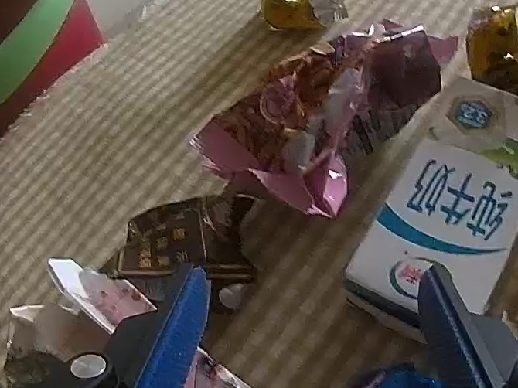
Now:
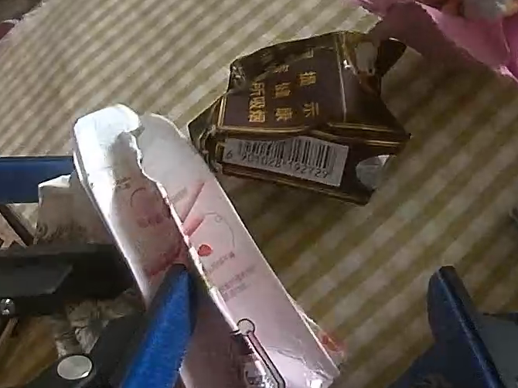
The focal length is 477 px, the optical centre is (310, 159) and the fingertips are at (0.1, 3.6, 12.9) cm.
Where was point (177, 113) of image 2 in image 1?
[91, 267]
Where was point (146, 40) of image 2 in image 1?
[56, 215]
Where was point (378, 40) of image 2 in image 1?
[230, 198]
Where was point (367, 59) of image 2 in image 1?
[224, 214]
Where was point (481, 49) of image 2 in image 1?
[296, 196]
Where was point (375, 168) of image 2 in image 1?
[233, 294]
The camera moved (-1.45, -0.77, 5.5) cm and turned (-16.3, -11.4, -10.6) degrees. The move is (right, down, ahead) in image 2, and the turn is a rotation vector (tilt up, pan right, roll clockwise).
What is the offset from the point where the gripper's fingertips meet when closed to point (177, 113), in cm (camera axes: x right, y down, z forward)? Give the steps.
Same point in image 1: (91, 267)
Lens distortion: too large to triangulate
Depth by eye ≈ 18.9 cm
Right of the camera ≈ -5.4 cm
Down from the camera ≈ -1.9 cm
From the fingertips = (right, down, depth) - fingertips = (-5.4, -1.9, 18.9) - (0.1, 3.6, 12.9) = (-5.5, -5.5, 6.0) cm
Between the fingers? no
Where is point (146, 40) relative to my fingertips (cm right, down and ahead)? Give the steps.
Same point in image 1: (56, 215)
Lens distortion: too large to triangulate
Depth by eye ≈ 21.2 cm
Right of the camera ≈ -7.8 cm
Down from the camera ≈ -5.7 cm
From the fingertips = (right, down, depth) - fingertips = (-7.8, -5.7, 21.2) - (0.1, 3.6, 12.9) = (-7.9, -9.3, 8.3) cm
Between the fingers? no
